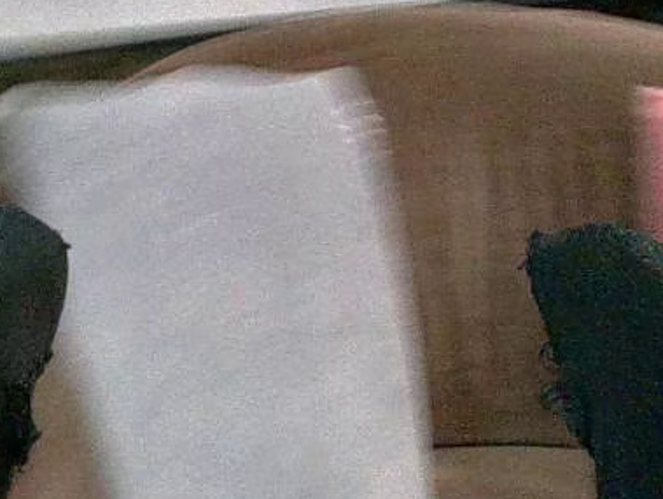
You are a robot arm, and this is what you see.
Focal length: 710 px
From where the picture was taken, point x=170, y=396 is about 0.402 m away.
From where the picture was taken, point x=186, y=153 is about 0.415 m away.
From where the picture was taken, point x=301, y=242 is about 0.450 m away.
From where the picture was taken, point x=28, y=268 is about 0.082 m away.
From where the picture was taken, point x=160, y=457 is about 0.400 m away.
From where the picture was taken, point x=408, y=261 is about 0.604 m away.
